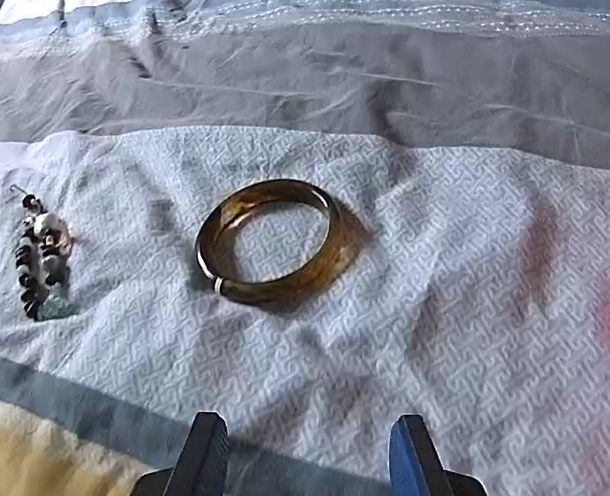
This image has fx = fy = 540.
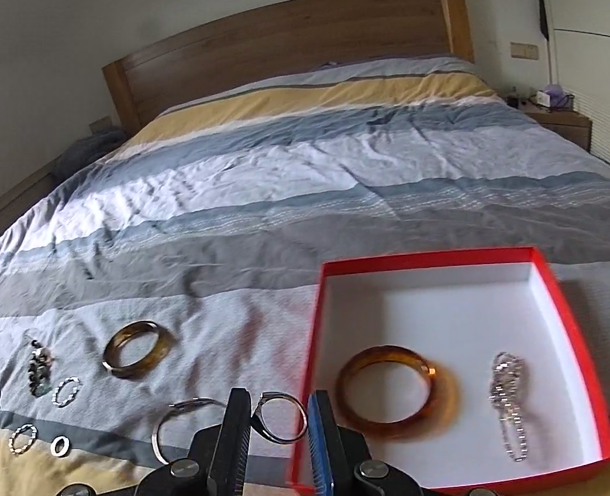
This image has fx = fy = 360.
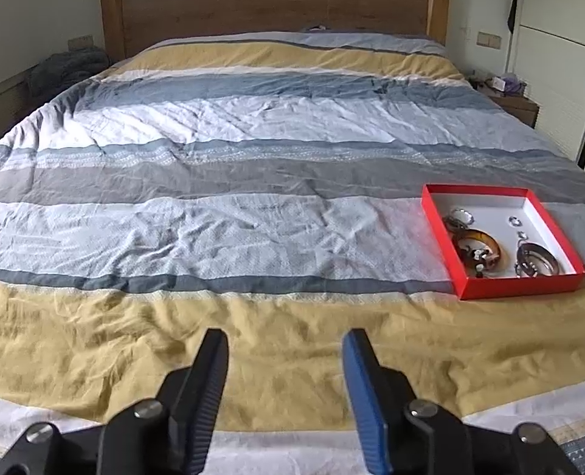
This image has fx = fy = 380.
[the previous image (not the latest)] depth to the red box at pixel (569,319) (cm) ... 22
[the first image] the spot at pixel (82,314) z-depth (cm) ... 27
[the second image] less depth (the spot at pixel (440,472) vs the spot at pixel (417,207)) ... spot at pixel (440,472)
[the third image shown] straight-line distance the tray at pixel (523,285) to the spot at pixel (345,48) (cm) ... 139
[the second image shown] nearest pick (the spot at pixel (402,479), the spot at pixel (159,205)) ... spot at pixel (402,479)
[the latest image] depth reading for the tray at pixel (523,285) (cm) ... 40
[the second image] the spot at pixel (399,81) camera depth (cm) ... 124
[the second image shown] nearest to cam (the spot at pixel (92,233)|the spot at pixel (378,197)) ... spot at pixel (378,197)
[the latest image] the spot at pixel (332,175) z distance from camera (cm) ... 65
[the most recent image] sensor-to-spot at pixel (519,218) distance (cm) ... 55
